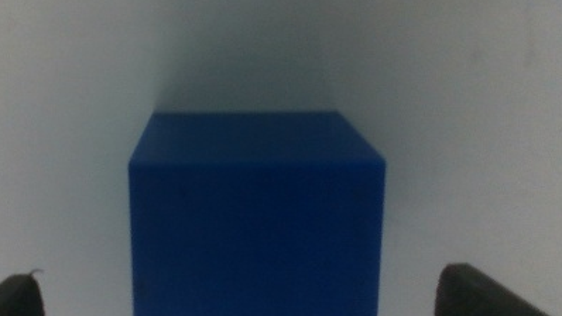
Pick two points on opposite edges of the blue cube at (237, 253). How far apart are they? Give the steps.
Physical size ~ 5.6 cm
Edges: (133, 253), (379, 253)
Size in the image = 379 - 133 = 246 px
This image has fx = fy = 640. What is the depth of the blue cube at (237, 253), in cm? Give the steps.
Distance = focal length * physical size / size in the image = 640 * 5.6 / 246 = 14.6 cm
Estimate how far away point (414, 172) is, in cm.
17.2
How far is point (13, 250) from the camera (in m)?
0.178
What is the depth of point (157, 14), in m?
0.161
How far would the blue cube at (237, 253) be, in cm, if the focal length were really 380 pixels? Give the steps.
Distance = focal length * physical size / size in the image = 380 * 5.6 / 246 = 8.7 cm
